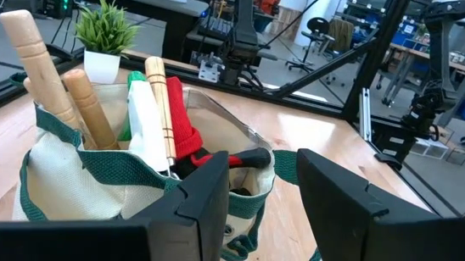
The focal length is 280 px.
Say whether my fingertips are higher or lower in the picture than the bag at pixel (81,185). higher
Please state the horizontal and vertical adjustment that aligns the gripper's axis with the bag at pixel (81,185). left by 10.8 centimeters and down by 4.9 centimeters
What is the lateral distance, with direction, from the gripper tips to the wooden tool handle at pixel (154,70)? left by 8.1 centimeters
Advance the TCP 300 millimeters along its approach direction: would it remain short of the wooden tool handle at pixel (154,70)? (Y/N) N
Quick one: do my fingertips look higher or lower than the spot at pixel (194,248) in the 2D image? higher
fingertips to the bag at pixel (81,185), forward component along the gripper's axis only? 5.1 centimeters
